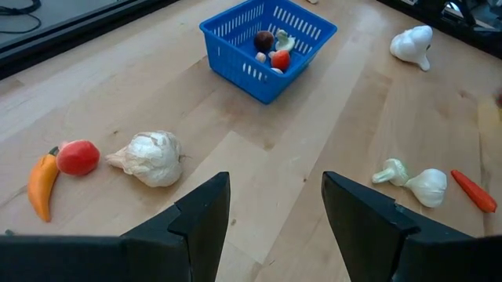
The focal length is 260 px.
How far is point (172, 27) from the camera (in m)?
0.35
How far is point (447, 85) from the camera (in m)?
0.42
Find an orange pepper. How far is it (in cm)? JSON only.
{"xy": [41, 184], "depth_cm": 18.7}
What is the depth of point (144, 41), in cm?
32.1
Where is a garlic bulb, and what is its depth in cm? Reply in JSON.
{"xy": [153, 157], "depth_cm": 18.6}
